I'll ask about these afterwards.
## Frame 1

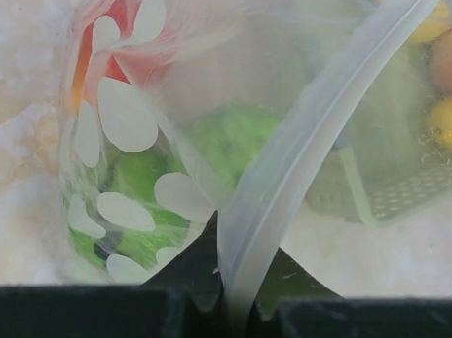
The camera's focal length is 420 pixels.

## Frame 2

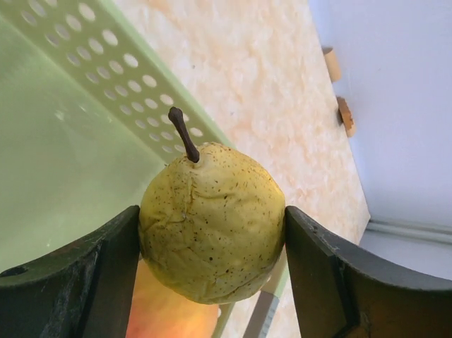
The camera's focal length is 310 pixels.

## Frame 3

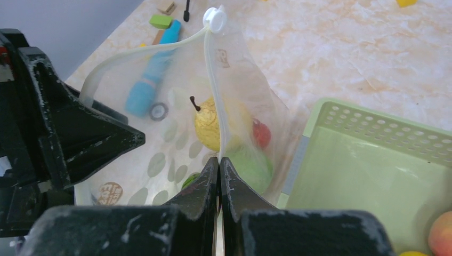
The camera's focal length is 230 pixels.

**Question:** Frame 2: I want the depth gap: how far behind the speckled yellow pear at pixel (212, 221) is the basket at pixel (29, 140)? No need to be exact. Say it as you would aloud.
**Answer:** three inches

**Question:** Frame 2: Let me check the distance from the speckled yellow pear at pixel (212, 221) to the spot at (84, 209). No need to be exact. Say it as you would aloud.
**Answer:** six inches

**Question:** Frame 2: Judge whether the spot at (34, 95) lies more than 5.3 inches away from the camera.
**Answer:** yes

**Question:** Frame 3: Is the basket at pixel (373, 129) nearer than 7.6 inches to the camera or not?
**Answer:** no

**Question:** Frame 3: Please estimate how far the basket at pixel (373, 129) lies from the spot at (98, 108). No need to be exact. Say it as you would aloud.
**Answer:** fourteen inches

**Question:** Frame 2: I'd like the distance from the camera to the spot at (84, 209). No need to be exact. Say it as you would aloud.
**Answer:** nine inches

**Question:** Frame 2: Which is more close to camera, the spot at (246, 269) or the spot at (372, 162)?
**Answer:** the spot at (246, 269)

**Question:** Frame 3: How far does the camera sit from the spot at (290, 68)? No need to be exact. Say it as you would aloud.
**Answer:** seventeen inches

